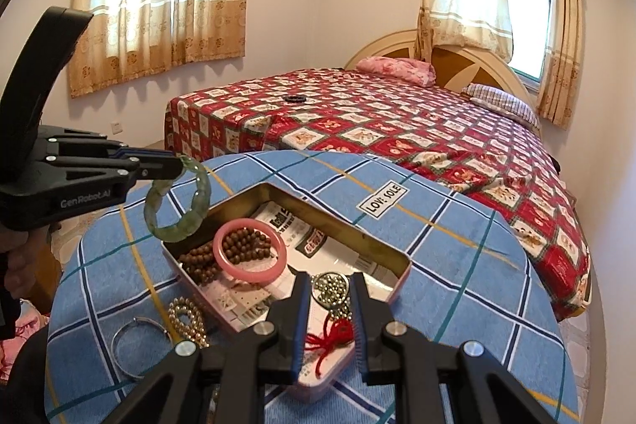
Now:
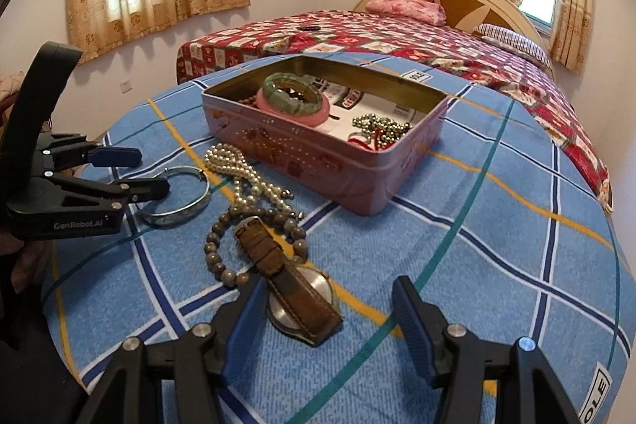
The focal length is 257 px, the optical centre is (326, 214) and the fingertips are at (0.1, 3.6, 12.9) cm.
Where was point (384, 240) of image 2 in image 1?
out of view
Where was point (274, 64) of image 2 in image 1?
[237, 196]
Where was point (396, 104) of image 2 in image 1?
[359, 255]
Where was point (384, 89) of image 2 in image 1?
[348, 237]
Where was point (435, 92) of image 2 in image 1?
[400, 254]
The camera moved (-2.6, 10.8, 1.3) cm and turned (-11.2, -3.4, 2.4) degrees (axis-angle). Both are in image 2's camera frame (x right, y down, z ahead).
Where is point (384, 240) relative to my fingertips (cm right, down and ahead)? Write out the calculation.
Same point in image 1: out of view, so can't triangulate
Depth ≈ 15.2 cm
Right of the camera = (x − centre x) × depth / focal length = (384 − 326) × 15.2 / 257 = 3.4 cm
Down from the camera = (y − centre y) × depth / focal length = (240 − 214) × 15.2 / 257 = 1.5 cm
Offset = (right, down, depth) − fingertips = (3.4, 1.5, 15.2) − (0.1, 3.6, 12.9) = (3.3, -2.1, 2.3) cm
Is that point where the fingertips would close? no
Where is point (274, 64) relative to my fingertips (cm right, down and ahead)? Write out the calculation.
Same point in image 1: (237, 196)
Lens distortion: too large to triangulate
Depth ≈ 26.4 cm
Right of the camera ≈ -6.2 cm
Down from the camera ≈ -18.0 cm
Offset = (right, down, depth) − fingertips = (-6.2, -18.0, 26.4) − (0.1, 3.6, 12.9) = (-6.3, -21.6, 13.5) cm
Is that point where the fingertips would close? no
